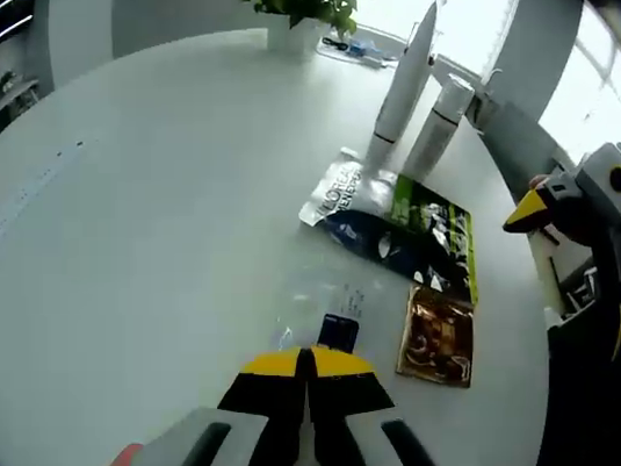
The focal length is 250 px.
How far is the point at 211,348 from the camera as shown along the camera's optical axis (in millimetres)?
115

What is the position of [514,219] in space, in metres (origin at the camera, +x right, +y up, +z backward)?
(0.144, 0.010, -0.129)

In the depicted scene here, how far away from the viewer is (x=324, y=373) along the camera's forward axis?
0.275 ft

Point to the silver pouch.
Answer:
(339, 191)

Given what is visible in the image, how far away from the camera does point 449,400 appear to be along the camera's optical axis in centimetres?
11.6

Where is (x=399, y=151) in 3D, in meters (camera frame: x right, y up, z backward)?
(0.114, 0.103, -0.288)

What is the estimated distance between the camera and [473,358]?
0.137 meters

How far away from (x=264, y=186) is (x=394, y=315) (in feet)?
0.462

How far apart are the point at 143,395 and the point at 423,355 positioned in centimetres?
16.7

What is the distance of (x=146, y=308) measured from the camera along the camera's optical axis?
0.118m

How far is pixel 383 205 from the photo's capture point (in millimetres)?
205

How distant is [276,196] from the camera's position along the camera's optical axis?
0.638ft

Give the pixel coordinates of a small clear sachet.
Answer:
[327,314]

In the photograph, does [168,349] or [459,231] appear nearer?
[168,349]

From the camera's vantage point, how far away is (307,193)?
204 millimetres

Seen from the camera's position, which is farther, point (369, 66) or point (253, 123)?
point (369, 66)

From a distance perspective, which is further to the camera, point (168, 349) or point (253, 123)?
point (253, 123)

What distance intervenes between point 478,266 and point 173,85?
507mm

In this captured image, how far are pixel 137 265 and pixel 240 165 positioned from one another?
12.5 centimetres

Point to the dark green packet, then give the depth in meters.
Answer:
(419, 235), 0.192 meters
